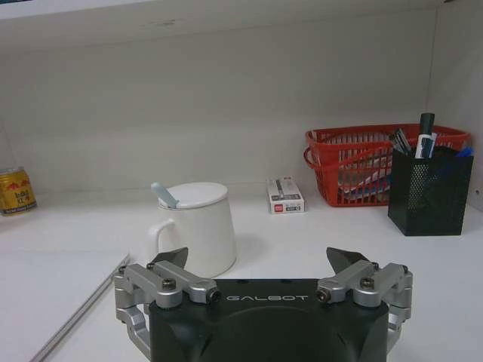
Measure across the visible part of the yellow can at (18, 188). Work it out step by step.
Real size: about 9.5 cm
Edges: (18, 167), (18, 213)
Size in pixels = 213 - 167 = 46 px
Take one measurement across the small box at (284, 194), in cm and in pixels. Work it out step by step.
Real size: about 6.2 cm
Edges: (267, 196), (301, 194)
Size in pixels = sqrt((301 - 267)^2 + (196 - 194)^2) = 34 px
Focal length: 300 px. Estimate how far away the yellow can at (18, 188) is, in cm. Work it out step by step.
Depth = focal length * real size / size in pixels = 300 * 9.5 / 46 = 62.0 cm
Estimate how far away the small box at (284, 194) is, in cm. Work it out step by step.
Depth = focal length * real size / size in pixels = 300 * 6.2 / 34 = 54.7 cm
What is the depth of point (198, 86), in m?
0.633
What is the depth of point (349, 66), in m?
0.591
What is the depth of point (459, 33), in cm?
48.7
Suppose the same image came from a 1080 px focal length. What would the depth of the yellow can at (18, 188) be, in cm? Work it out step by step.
Depth = focal length * real size / size in pixels = 1080 * 9.5 / 46 = 223.0 cm
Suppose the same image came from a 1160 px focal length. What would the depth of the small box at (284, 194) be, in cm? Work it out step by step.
Depth = focal length * real size / size in pixels = 1160 * 6.2 / 34 = 211.5 cm
